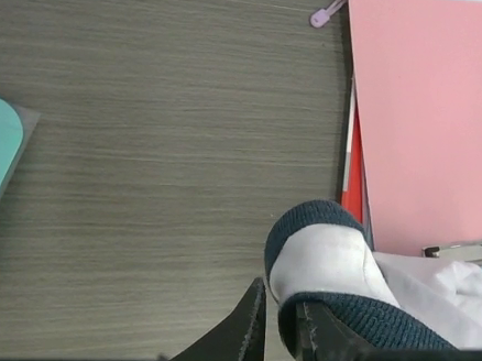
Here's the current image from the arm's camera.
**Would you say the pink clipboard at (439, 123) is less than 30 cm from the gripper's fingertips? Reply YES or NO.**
NO

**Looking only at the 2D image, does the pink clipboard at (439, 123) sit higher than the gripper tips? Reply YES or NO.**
YES

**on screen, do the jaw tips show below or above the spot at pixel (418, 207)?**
below

